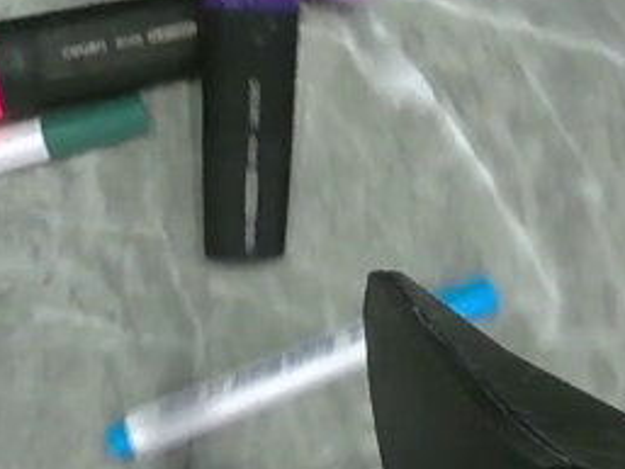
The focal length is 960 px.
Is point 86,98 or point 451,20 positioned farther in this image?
point 451,20

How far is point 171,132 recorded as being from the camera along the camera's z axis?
0.283 meters

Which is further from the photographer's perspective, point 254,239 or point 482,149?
point 482,149

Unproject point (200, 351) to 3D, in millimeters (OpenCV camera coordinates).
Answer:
(-34, 35, 289)

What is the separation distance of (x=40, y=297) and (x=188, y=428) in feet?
0.191

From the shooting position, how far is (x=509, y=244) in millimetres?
305

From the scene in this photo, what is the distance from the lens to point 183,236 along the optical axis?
11.25 inches

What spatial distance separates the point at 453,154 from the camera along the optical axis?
0.300m

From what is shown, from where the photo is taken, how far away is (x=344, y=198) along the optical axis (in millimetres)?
294

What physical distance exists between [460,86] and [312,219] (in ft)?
0.202

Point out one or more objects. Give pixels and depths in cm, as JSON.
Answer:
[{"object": "blue-capped pens", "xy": [293, 368], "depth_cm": 28.5}]

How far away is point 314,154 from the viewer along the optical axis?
0.957 ft

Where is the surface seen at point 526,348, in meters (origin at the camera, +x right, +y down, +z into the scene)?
(0.065, 0.035, 0.308)

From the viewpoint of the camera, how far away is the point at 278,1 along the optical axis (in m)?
0.257

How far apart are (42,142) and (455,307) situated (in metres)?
0.131

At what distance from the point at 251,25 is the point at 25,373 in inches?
4.79

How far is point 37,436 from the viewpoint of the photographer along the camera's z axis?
281 millimetres
